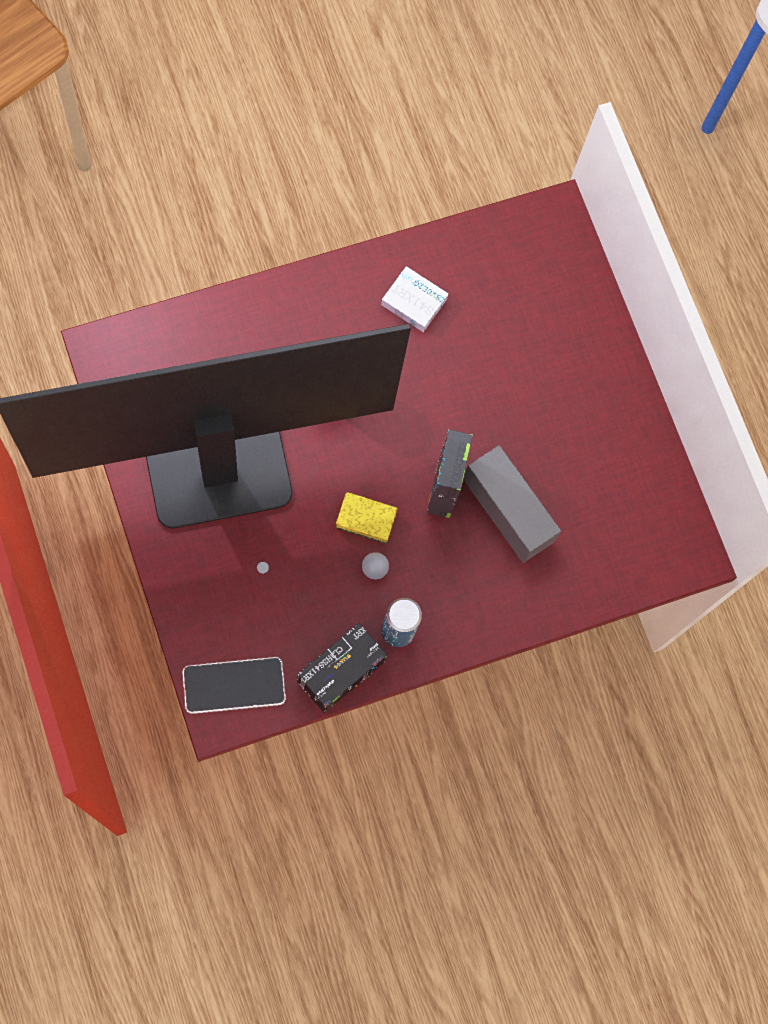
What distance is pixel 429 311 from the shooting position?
8.972ft

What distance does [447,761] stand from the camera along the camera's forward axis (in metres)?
3.20

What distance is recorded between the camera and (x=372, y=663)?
253.0 centimetres

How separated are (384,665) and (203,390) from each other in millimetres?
576

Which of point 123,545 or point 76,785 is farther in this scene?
point 123,545

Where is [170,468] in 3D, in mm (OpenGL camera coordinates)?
(-343, 70, -2653)

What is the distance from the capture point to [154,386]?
7.303ft

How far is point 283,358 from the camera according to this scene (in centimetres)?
223.0

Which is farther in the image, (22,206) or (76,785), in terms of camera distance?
(22,206)

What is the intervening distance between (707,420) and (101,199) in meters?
1.49

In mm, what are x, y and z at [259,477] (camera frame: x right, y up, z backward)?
(-200, 56, -2659)

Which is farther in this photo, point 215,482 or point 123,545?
point 123,545

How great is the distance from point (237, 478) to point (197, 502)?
2.95 inches

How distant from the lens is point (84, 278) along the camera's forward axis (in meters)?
3.41

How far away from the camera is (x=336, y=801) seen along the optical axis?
3.17 meters

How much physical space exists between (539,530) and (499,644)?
0.19 metres

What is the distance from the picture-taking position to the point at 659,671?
327.3 cm
